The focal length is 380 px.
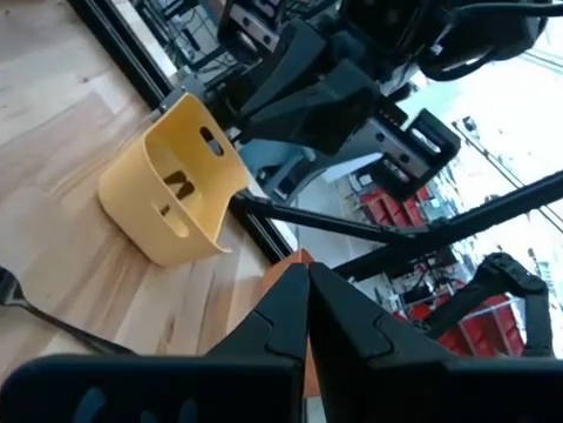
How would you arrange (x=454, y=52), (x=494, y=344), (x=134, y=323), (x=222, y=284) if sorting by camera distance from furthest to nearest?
(x=494, y=344)
(x=222, y=284)
(x=134, y=323)
(x=454, y=52)

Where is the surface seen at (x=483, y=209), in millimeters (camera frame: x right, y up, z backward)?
(329, 3, -620)

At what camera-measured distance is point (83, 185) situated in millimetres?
356

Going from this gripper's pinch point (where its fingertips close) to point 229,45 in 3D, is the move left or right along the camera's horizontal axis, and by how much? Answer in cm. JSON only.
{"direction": "left", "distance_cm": 4.8}

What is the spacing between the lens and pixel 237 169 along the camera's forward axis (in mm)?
535

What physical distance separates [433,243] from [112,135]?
0.523m

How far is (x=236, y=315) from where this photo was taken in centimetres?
49.8

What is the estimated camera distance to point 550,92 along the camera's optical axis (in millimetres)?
3495

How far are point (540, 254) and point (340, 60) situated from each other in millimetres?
4569

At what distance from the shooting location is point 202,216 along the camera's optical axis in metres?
0.502

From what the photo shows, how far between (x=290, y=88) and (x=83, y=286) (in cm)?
22.9

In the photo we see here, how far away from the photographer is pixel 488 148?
4.268 m

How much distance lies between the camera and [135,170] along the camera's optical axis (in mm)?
335

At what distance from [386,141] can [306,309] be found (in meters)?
0.187

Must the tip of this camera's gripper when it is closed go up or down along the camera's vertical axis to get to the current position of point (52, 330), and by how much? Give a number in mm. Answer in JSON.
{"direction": "down", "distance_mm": 65}

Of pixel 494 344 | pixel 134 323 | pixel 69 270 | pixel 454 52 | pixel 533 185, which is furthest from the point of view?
pixel 494 344

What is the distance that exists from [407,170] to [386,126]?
31 mm

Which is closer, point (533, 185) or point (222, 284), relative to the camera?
point (222, 284)

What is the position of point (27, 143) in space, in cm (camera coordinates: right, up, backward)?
(-21.7, 5.8, -31.9)

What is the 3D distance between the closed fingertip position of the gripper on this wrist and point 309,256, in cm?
52.6

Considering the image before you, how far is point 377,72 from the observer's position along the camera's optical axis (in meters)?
0.244

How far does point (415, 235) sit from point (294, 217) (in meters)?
0.210

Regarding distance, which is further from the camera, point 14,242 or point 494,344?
point 494,344

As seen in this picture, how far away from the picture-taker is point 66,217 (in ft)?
1.053

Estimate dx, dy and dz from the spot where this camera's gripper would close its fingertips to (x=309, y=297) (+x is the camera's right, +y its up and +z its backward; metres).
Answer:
(-0.002, 0.001, 0.026)

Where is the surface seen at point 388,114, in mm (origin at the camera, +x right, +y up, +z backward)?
(68, 61, -241)

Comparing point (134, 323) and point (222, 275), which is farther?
point (222, 275)
